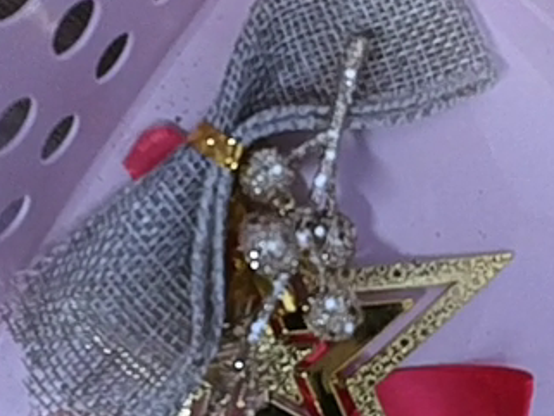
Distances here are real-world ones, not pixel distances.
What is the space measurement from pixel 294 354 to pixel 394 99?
0.162ft

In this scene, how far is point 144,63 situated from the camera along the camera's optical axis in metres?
0.10

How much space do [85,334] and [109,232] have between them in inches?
0.72

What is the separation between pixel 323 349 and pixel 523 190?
4.9 cm

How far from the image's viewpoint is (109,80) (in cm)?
9.0

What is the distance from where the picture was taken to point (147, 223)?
0.317 ft

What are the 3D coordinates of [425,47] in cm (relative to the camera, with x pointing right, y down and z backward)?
(2.7, -3.0, -10.4)

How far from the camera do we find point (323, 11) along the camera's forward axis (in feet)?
0.34

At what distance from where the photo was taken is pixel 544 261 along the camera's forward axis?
107 millimetres

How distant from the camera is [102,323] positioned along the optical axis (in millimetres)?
96

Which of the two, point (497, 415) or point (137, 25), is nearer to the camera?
point (137, 25)

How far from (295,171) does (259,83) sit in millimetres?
17

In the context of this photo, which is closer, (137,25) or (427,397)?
(137,25)

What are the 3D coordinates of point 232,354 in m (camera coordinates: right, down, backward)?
(-0.008, 0.025, -0.098)

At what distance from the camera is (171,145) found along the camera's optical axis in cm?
10.6

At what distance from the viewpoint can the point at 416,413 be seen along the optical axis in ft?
0.35

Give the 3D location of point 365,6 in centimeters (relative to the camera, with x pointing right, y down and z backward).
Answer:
(1.6, -3.7, -10.4)

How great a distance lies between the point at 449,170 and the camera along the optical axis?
0.11 m

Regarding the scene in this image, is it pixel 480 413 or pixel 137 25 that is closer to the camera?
pixel 137 25

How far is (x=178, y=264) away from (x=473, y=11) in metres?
0.07

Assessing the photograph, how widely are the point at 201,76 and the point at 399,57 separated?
0.04 m
